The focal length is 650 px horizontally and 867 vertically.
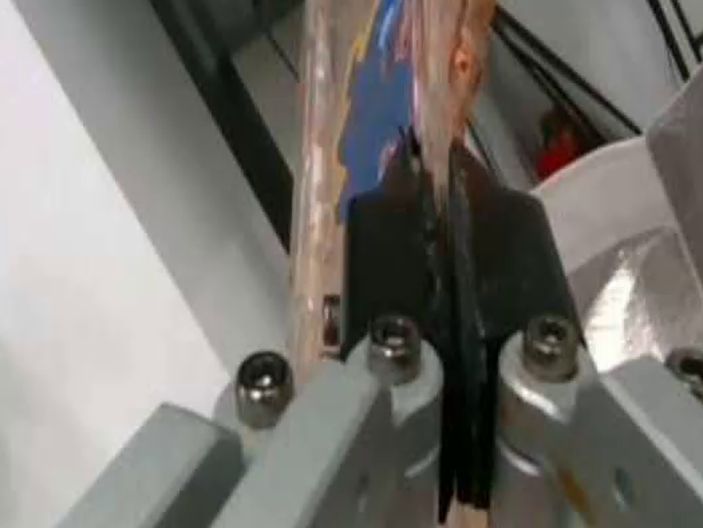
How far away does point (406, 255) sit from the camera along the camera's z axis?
11.2 centimetres

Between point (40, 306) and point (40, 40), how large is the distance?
0.257 metres

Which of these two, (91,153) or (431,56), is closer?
(431,56)

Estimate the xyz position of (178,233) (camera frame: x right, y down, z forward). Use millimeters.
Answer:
(-211, -29, 816)

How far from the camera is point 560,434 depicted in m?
0.090

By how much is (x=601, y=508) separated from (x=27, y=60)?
77.3 cm

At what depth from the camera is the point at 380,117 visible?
146 millimetres

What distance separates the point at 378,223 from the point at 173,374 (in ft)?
2.450

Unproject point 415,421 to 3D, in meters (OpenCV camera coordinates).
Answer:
(0.009, 0.016, 0.092)

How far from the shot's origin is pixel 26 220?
2.625 ft

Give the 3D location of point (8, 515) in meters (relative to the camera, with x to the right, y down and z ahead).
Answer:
(-0.490, 0.268, 0.984)

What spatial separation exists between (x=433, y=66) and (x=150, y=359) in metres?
0.751

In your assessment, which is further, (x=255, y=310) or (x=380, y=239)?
(x=255, y=310)

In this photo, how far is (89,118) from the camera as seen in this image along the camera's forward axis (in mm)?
747

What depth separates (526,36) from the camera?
8.470ft

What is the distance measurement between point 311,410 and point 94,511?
0.025 m

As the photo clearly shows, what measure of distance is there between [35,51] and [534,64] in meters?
2.241

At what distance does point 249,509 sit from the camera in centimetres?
7.0

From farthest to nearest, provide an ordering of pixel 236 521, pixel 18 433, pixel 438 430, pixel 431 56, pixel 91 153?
pixel 18 433
pixel 91 153
pixel 431 56
pixel 438 430
pixel 236 521

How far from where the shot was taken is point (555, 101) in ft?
8.830

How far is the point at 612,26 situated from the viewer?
8.456 ft

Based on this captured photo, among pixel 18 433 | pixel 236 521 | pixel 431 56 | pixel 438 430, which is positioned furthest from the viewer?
pixel 18 433
